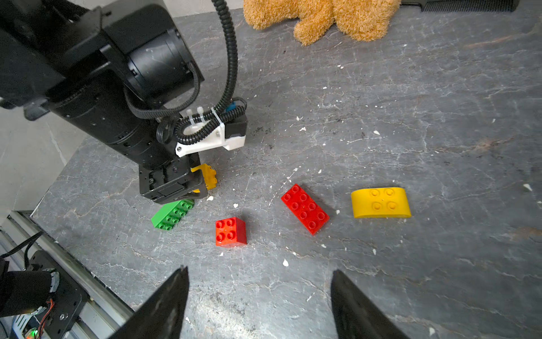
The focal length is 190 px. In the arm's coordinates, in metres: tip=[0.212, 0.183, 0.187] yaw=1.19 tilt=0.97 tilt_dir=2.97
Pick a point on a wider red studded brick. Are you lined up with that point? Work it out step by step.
Wider red studded brick: pixel (302, 205)
Going straight down, the gripper lands at: (302, 277)
Gap right in the image ~ 0.009 m
Gap up in the image ~ 0.083 m
Image right, in the arm's axes = (cos(yaw), sin(yaw)) = (cos(1.19), sin(1.19)) = (0.372, 0.928)
Image up, in the arm's axes = (-sin(yaw), cos(yaw)) = (-0.928, 0.372)
Move = gap right * image right + gap up * image up = 0.009 * (0.372, 0.928) + 0.083 * (-0.928, 0.372) = (-0.074, 0.039) m
Target = tip + move = (0.212, 0.183) + (-0.074, 0.039) = (0.138, 0.222) m
Distance to move = sqrt((-0.074)**2 + 0.039**2) = 0.084 m
Lined up (within 0.02 m)? 0.084 >= 0.02, so no
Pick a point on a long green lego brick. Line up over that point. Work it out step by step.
Long green lego brick: pixel (172, 212)
Going straight down, the gripper lands at: (302, 277)
Gap right in the image ~ -0.202 m
Gap up in the image ~ 0.088 m
Image right, in the arm's axes = (cos(yaw), sin(yaw)) = (cos(1.19), sin(1.19)) = (0.372, 0.928)
Image up, in the arm's axes = (-sin(yaw), cos(yaw)) = (-0.928, 0.372)
Move = gap right * image right + gap up * image up = -0.202 * (0.372, 0.928) + 0.088 * (-0.928, 0.372) = (-0.157, -0.155) m
Target = tip + move = (0.212, 0.183) + (-0.157, -0.155) = (0.055, 0.028) m
Distance to move = sqrt((-0.157)**2 + (-0.155)**2) = 0.221 m
Lined up already (within 0.02 m)? 0.221 >= 0.02, so no
